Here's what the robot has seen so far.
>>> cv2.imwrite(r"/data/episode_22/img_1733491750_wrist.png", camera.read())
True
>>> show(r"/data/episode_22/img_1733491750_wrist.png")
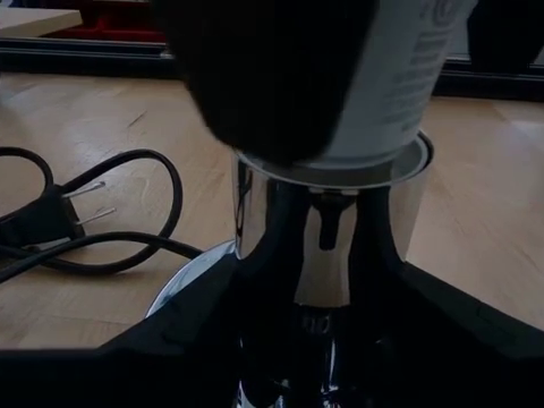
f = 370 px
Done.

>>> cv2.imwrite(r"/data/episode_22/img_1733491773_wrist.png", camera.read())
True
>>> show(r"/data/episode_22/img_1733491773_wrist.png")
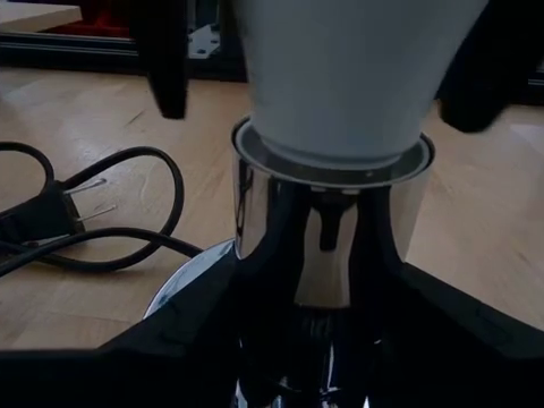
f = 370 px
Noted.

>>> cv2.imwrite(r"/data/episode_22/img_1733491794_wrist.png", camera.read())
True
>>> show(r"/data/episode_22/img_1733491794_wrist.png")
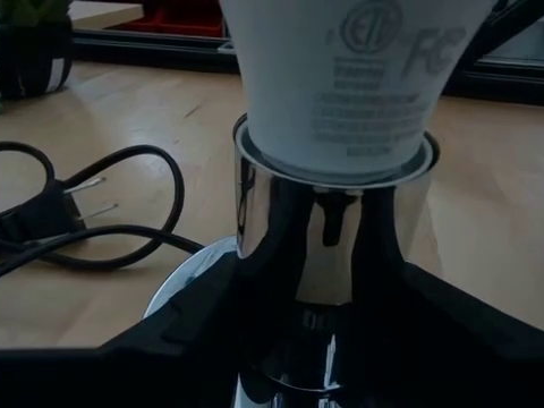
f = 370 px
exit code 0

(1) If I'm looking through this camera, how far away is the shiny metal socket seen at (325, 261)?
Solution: About 0.074 m
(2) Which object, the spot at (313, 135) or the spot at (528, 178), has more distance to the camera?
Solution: The spot at (528, 178)
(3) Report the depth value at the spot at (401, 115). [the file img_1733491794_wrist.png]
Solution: About 0.061 m
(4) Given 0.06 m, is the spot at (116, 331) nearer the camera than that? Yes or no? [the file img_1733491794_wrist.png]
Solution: No
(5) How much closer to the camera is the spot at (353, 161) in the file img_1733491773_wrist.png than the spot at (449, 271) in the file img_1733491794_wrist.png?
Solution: 0.094 m
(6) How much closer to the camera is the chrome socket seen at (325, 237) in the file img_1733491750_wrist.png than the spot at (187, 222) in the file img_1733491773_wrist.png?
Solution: 0.116 m
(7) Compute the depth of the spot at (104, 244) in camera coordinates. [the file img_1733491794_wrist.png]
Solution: About 0.168 m
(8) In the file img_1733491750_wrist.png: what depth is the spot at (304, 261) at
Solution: About 0.073 m
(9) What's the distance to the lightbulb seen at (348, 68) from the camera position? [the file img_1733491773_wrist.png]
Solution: About 0.051 m
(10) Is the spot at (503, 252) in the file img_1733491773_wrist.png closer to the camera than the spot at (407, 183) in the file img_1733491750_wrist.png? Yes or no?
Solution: No
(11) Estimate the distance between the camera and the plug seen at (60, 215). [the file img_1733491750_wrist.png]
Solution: About 0.167 m
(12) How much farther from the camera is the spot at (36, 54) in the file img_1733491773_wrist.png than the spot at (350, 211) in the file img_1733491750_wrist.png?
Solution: 0.326 m
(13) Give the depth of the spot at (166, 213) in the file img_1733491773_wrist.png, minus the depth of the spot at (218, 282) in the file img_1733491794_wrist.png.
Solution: 0.114 m
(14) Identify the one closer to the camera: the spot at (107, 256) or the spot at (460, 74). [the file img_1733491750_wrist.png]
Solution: The spot at (107, 256)
